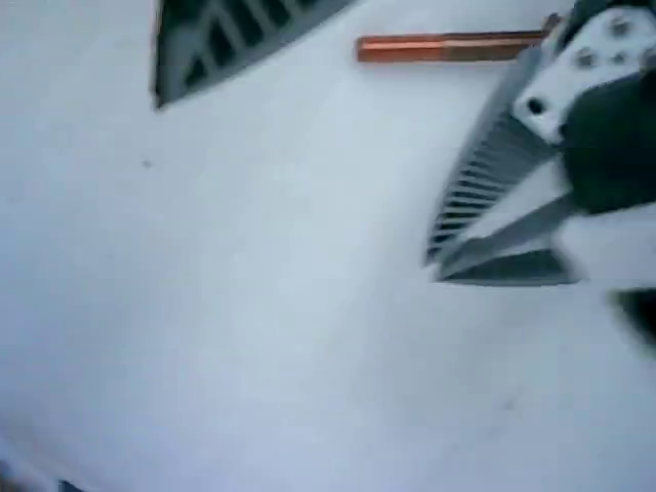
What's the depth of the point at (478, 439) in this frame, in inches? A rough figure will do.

About 11 inches from the camera.

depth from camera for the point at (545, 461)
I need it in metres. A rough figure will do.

Roughly 0.29 metres.

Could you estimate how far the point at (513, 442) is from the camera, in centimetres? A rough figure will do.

Close to 29 centimetres.

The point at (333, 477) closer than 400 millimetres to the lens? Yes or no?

yes

